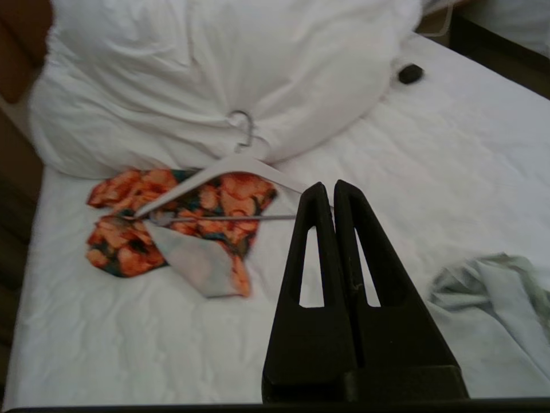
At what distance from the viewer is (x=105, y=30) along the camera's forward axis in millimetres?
740

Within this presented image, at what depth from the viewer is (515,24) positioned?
1.300m

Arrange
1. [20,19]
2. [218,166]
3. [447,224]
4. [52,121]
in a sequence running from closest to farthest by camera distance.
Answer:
[447,224] < [218,166] < [52,121] < [20,19]

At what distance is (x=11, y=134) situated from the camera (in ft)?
5.129

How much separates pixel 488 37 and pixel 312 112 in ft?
3.954

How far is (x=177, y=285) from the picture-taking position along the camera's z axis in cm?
68.7

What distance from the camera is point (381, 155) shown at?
76.6 centimetres

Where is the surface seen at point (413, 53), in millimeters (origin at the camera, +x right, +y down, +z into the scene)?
(379, -418, 996)

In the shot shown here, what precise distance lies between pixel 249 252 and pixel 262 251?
2.7 centimetres

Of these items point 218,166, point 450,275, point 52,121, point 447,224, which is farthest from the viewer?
point 52,121

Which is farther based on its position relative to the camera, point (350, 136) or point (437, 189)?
point (350, 136)

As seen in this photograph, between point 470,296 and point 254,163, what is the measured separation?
1.519 feet

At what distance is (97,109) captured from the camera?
2.857 ft

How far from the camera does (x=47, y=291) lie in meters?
0.768

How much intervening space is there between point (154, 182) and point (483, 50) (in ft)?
4.922

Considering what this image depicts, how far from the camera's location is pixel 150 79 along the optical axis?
2.531 ft

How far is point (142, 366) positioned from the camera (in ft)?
1.967

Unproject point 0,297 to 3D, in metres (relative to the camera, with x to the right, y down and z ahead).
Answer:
(-1.025, 0.344, 1.438)

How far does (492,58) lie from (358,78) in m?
1.100

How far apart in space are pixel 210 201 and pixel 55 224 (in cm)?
41.5

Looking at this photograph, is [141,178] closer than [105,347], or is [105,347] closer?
[105,347]

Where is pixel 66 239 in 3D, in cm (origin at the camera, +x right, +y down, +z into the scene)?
(-46.7, 7.5, 86.0)

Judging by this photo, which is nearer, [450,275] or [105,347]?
[450,275]
